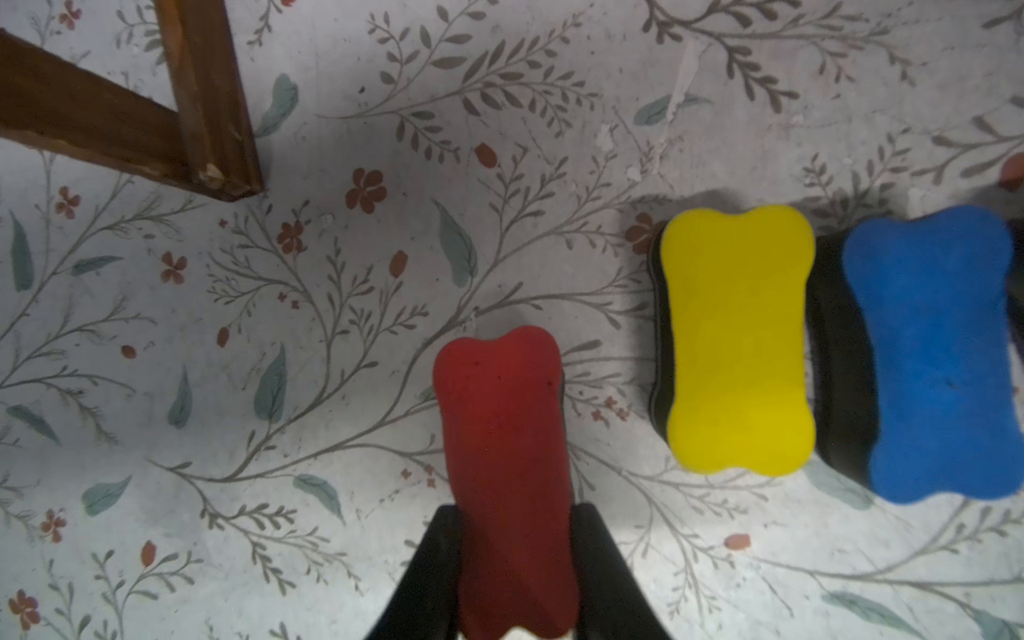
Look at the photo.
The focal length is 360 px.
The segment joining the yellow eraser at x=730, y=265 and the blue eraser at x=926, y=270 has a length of 4.3 centimetres.
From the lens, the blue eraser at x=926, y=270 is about 8.7 centimetres away.
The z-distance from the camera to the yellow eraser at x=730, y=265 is 9.7 centimetres.
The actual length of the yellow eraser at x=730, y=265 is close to 6.5 centimetres.
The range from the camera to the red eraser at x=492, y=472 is 8.6 centimetres.
